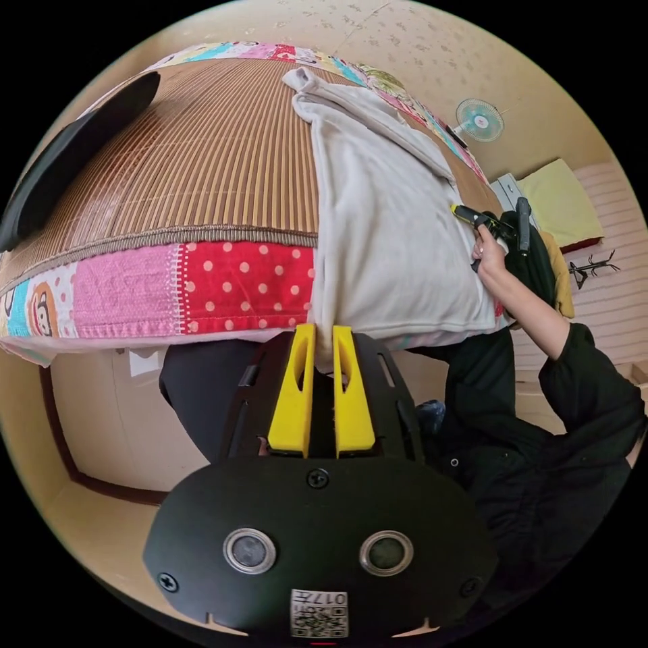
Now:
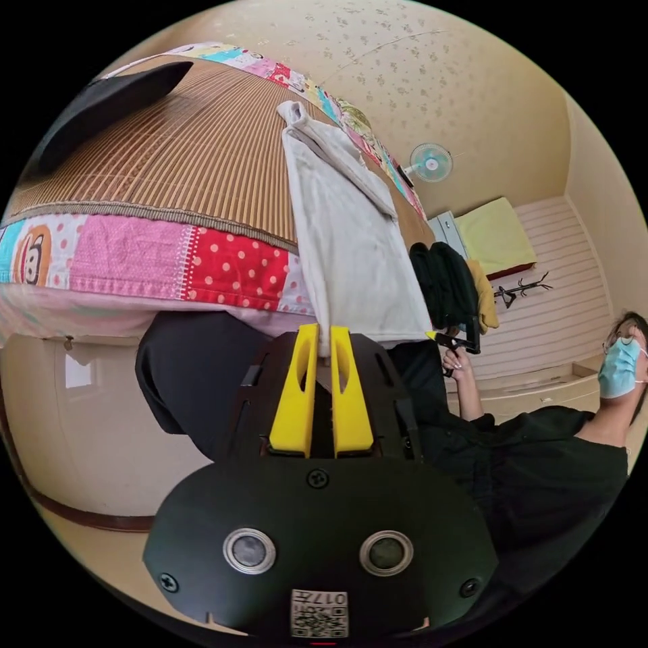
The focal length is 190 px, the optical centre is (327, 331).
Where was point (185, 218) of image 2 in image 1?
[169, 237]
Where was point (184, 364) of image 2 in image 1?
[198, 401]
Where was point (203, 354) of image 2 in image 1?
[216, 391]
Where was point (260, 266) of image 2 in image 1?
[274, 276]
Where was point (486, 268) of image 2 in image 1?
[558, 241]
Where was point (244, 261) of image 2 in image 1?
[249, 275]
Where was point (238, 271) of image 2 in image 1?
[244, 289]
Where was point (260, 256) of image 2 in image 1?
[272, 263]
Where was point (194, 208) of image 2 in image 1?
[179, 221]
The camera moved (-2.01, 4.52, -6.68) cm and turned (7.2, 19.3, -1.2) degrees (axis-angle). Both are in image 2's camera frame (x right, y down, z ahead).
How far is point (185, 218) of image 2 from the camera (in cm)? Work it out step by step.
Same point in image 1: (169, 237)
Lens distortion: too large to triangulate
Depth ≈ 14.4 cm
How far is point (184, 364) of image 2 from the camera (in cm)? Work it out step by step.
Same point in image 1: (198, 401)
Lens distortion: too large to triangulate
Depth ≈ 15.7 cm
